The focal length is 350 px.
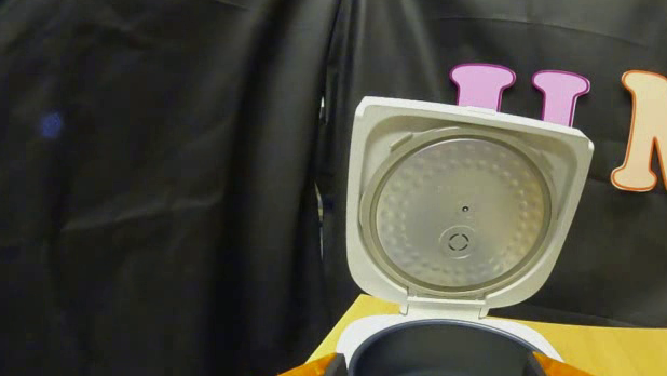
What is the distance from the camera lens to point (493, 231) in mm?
304

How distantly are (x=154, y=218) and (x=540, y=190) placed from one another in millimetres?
492

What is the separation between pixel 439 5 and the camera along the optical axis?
0.692 metres

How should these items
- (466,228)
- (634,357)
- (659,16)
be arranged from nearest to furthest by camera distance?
(466,228) < (634,357) < (659,16)

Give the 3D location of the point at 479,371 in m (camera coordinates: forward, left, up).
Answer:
(0.308, -0.149, -0.234)

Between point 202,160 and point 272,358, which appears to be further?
point 272,358

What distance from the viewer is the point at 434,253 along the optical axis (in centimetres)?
32.9

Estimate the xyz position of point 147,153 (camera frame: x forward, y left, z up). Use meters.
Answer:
(0.437, 0.269, 0.056)

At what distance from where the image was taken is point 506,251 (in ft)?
1.007

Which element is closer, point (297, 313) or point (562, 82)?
point (562, 82)

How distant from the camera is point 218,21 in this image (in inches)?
19.21

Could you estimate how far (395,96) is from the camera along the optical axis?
74.3 centimetres

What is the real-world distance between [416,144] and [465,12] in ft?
1.939

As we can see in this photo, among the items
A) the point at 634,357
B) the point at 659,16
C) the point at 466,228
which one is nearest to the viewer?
the point at 466,228

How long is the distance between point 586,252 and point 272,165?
2.254ft

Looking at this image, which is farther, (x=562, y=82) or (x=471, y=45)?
(x=471, y=45)

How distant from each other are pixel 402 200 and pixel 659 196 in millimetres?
606

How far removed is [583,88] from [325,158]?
580mm

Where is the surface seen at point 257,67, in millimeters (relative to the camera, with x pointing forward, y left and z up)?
(599, 154, 248)

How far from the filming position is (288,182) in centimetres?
70.9

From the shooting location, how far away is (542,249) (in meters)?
0.293

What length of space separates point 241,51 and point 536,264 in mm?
574

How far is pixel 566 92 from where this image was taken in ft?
1.794
